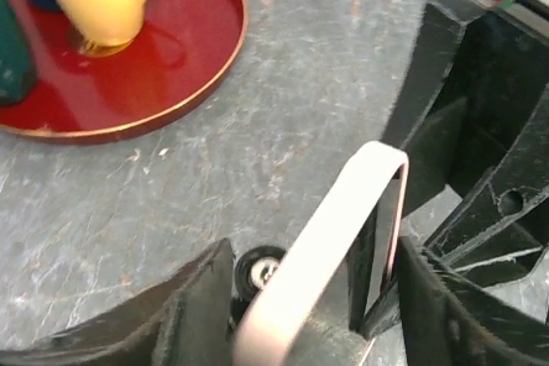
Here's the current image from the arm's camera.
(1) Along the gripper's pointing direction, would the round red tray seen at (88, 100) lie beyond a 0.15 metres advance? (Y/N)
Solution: Y.
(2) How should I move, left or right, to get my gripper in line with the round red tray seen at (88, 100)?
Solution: Left.
